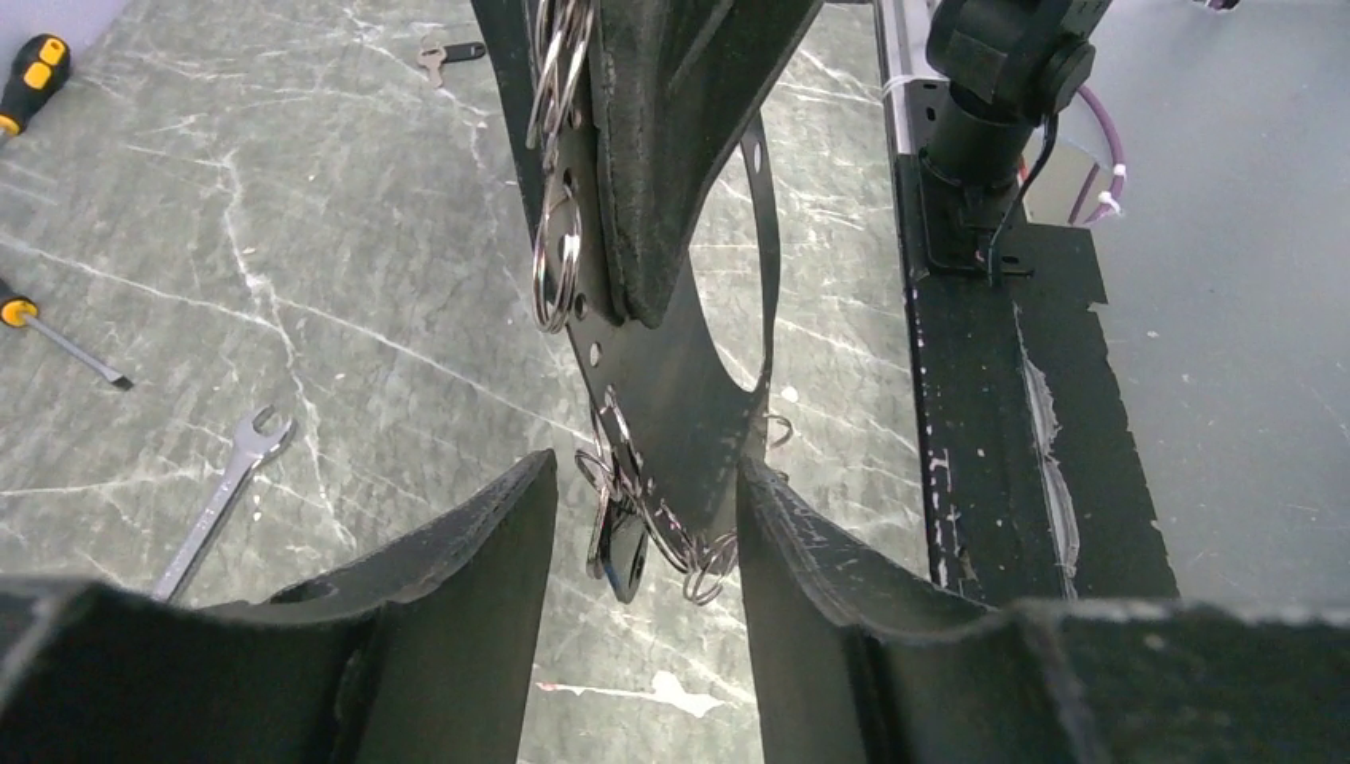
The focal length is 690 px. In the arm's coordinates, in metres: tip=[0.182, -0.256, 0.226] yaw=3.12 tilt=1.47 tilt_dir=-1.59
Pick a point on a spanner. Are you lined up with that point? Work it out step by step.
Spanner: pixel (255, 446)
Where the gripper would land if it went straight down: (645, 467)
Gap right in the picture ≈ -0.243 m
Gap up in the picture ≈ 0.118 m
Picture right, in the arm's axes = (cos(yaw), sin(yaw)) = (cos(3.12), sin(3.12)) = (-1.000, 0.022)
Picture up, in the arm's axes = (-sin(yaw), cos(yaw)) = (-0.022, -1.000)
Move = gap right * picture right + gap up * picture up = -0.243 * (-1.000, 0.022) + 0.118 * (-0.022, -1.000) = (0.240, -0.123) m
New position = tip + move = (0.182, -0.256) + (0.240, -0.123) = (0.422, -0.379) m
Distance to move = sqrt(0.240^2 + (-0.123)^2) = 0.270 m
Lined up (within 0.02 m)? 0.270 >= 0.02, so no
